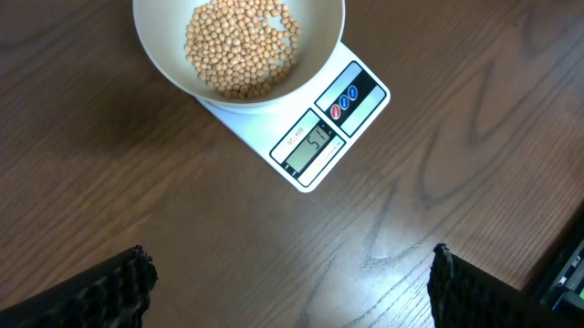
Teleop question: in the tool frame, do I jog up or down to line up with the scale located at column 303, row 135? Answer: down
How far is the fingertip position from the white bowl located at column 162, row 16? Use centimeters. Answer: 25.2 centimeters
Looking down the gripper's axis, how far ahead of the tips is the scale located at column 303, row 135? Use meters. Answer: 0.225 meters
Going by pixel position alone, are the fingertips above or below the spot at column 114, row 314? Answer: above
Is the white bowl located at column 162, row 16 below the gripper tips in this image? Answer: no
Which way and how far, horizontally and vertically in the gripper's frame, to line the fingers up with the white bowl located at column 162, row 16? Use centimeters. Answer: 11.3 centimeters to the left, 7.5 centimeters up
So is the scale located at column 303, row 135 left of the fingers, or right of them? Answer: right
